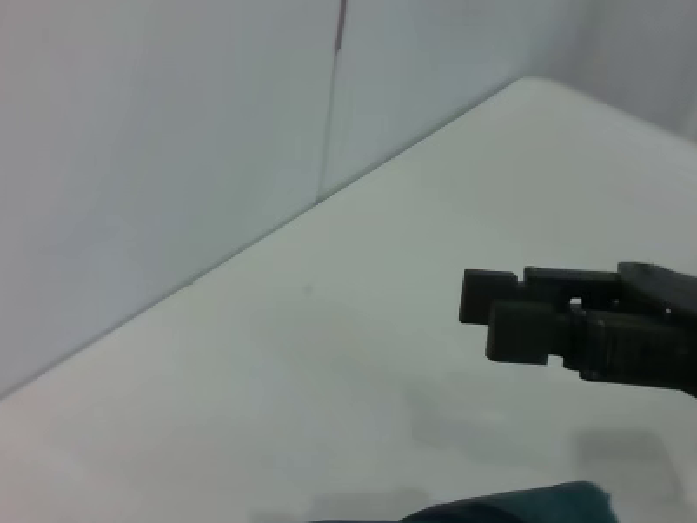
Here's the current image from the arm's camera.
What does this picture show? A black gripper reaches in from the right over a plain white surface beside a pale panel, with a bit of dark teal material at the bottom edge.
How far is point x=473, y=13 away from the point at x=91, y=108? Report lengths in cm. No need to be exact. 31 centimetres
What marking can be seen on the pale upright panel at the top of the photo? A thin dark line or seam runs down it.
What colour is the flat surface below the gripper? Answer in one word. White
